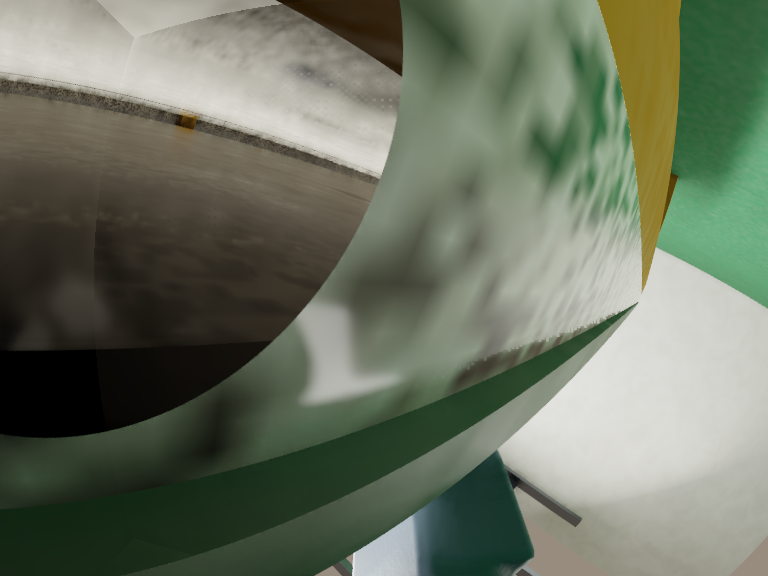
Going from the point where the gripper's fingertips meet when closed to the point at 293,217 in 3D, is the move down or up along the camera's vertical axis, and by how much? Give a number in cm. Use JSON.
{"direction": "up", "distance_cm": 3.7}

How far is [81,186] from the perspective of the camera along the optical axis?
0.064 meters

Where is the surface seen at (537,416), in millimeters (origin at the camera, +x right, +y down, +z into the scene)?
(2626, 2199, 5698)

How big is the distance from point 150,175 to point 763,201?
243.8 centimetres

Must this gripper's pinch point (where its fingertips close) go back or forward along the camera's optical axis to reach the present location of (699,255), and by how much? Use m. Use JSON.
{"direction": "forward", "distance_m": 3.164}

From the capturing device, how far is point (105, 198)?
6.2 cm

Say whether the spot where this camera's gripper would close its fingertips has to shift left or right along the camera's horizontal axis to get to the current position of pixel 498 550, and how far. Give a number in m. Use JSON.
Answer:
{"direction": "right", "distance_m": 0.021}

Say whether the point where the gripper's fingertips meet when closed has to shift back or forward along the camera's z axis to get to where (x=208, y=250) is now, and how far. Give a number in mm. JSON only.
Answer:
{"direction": "back", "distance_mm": 86}

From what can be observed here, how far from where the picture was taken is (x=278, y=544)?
0.019m

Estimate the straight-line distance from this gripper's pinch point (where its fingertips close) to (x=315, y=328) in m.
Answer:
0.124

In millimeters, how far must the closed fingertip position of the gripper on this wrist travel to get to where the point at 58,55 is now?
301

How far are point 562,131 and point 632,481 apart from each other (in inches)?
266.82

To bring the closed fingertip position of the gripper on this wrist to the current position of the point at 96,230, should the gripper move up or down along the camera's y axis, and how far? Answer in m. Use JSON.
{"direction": "up", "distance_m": 0.023}

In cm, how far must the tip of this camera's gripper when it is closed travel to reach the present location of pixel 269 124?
43.2

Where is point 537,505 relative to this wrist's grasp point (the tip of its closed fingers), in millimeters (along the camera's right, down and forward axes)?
(2785, 3926, 5358)

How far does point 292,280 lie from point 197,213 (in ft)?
0.123

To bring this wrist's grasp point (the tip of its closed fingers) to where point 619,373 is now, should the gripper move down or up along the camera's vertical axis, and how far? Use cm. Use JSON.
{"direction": "down", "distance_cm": 131.9}

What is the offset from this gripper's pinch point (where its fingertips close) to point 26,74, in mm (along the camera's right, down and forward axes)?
(-650, -405, 220)

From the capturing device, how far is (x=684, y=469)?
393.7cm

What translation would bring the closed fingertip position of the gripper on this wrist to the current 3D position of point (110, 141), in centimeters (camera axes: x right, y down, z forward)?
(-14.8, -9.6, 1.2)
